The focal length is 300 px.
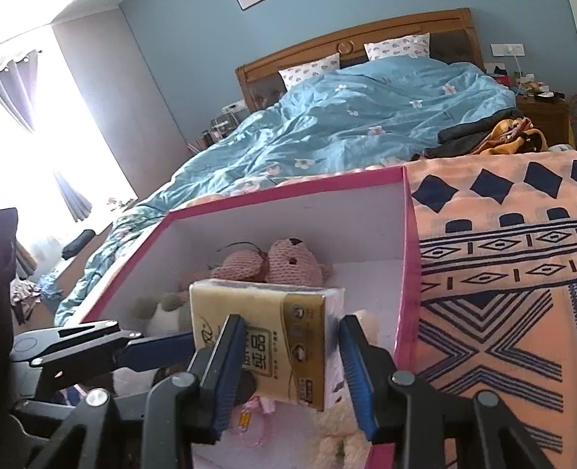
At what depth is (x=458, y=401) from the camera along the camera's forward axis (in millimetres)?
63

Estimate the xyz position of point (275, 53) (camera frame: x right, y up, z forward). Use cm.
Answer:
(-10.0, 134.9, 189.5)

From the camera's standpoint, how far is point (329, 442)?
157mm

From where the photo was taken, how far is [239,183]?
719 millimetres

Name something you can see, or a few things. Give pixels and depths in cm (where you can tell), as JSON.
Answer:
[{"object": "cream toy", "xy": [340, 442], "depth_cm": 15.5}, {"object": "bed", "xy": [541, 294]}]

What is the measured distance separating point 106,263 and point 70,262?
1.36 m

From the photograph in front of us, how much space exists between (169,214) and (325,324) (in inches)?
12.24

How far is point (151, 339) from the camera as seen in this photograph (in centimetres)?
14.0

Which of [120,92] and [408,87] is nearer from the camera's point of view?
[408,87]

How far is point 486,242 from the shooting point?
25.2cm

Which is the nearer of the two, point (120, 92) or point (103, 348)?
point (103, 348)

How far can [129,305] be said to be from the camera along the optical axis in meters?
0.29

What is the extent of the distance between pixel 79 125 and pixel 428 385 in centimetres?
281.0

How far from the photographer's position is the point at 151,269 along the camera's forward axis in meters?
0.33

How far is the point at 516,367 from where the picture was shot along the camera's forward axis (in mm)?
151

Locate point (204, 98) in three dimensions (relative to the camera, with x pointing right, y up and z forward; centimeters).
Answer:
(-77.5, 126.8, 244.2)

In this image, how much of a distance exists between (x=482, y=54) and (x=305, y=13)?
1.25 meters

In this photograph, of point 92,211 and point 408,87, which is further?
point 92,211
